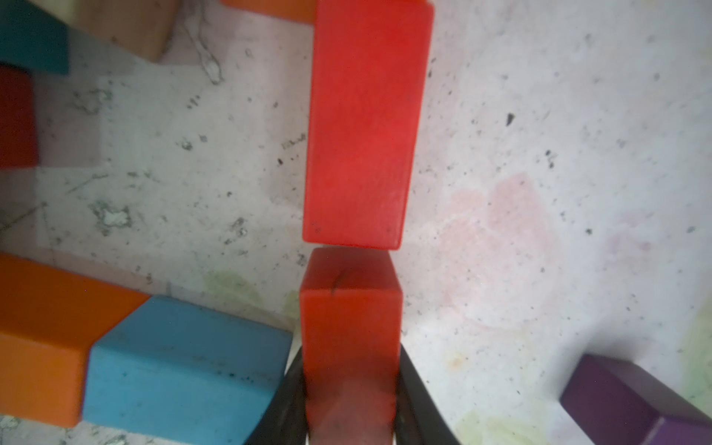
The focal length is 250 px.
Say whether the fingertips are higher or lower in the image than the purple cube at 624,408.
Higher.
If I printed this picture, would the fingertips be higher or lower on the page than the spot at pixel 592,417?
Higher.
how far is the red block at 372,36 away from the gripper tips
Approximately 9.7 cm.
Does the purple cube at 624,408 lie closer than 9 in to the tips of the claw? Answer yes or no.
yes
